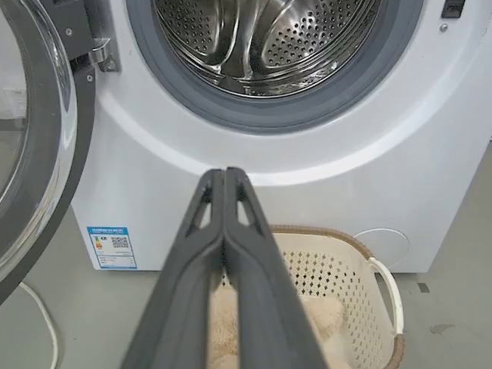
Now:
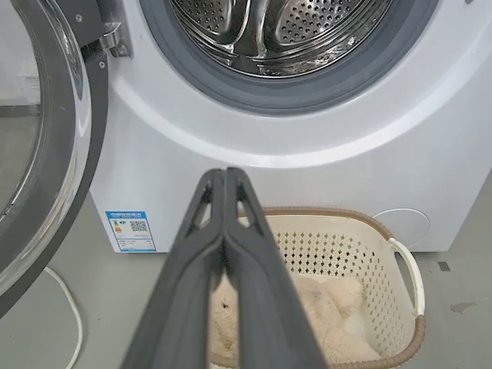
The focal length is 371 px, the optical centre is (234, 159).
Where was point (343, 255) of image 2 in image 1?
[324, 274]
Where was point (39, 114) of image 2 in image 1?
[24, 128]
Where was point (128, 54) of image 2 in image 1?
[116, 69]
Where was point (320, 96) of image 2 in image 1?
[302, 116]
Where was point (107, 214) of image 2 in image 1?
[88, 229]
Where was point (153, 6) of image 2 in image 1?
[143, 24]
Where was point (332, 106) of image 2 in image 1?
[315, 126]
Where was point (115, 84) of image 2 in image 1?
[102, 98]
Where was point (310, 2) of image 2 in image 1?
[295, 28]
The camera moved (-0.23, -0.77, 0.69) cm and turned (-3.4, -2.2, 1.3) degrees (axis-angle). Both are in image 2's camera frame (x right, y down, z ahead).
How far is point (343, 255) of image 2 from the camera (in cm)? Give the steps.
In image 1: (324, 274)
Lens distortion: small
Corrected for the turn = (324, 274) rotated by (3.4, 2.2, -1.3) degrees = (340, 249)
Disparity in y = 249 - 255 = -6 px, too small to triangulate
Depth by eye ≈ 60.5 cm
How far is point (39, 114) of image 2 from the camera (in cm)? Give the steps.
In image 1: (24, 128)
Lens distortion: small
Corrected for the turn = (24, 128) rotated by (3.4, 2.2, -1.3) degrees = (40, 111)
Disparity in y = 111 - 114 = -3 px, too small to triangulate
Depth by eye ≈ 34.6 cm
